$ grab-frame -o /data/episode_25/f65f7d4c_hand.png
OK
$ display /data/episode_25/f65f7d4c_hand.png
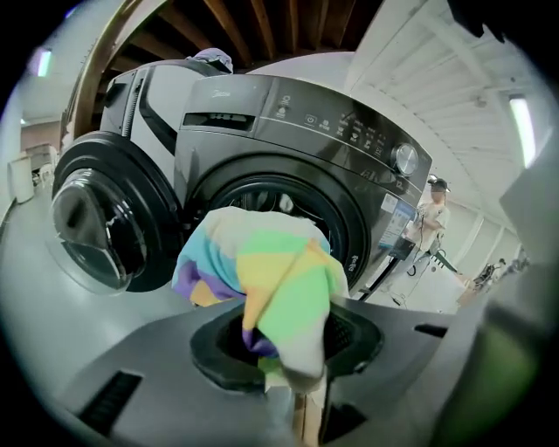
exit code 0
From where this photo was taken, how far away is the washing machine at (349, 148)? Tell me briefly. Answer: Depth: 19.9cm.
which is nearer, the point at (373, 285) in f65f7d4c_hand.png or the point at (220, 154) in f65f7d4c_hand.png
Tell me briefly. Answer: The closer one is the point at (220, 154) in f65f7d4c_hand.png.
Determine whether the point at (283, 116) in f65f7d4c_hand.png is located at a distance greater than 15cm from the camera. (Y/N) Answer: Y
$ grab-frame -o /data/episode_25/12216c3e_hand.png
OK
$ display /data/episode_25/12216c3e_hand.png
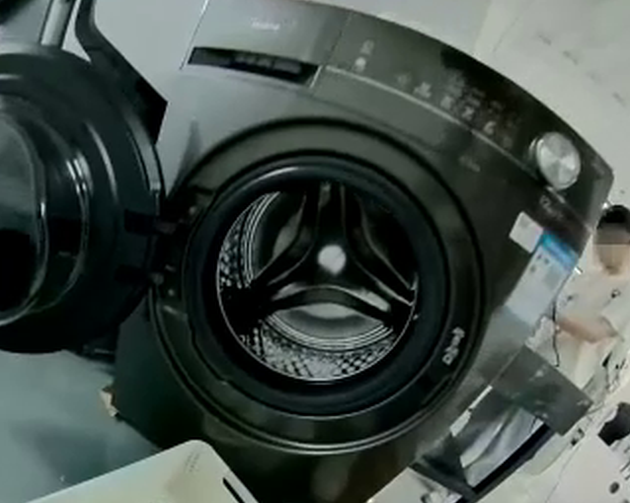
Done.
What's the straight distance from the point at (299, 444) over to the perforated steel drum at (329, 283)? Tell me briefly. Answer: It comes to 49.7cm.
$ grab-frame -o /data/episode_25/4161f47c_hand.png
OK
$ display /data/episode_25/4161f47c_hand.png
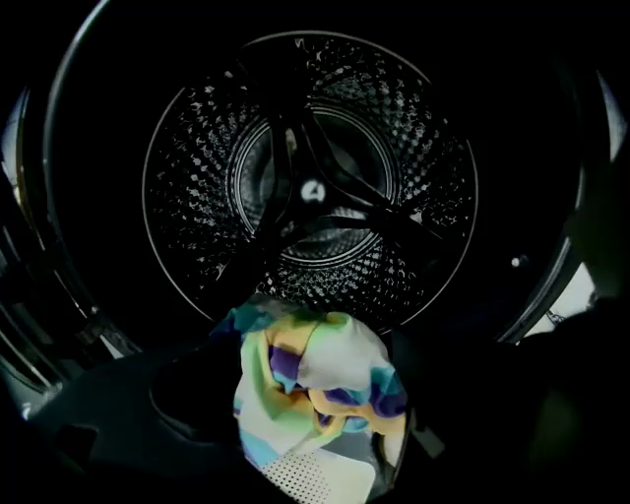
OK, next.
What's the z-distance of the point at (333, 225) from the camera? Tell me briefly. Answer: Approximately 48.6cm.
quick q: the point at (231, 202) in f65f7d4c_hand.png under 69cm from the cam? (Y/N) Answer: Y
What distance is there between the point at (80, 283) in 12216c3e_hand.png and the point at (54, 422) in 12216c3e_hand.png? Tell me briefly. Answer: Just about 42.2cm.
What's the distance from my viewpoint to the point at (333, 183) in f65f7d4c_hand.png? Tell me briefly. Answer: I'd say 23.3cm.
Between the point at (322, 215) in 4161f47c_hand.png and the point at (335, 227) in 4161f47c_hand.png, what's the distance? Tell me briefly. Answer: Roughly 5.7cm.
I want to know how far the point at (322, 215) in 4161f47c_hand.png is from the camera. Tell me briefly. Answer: Around 46.9cm.
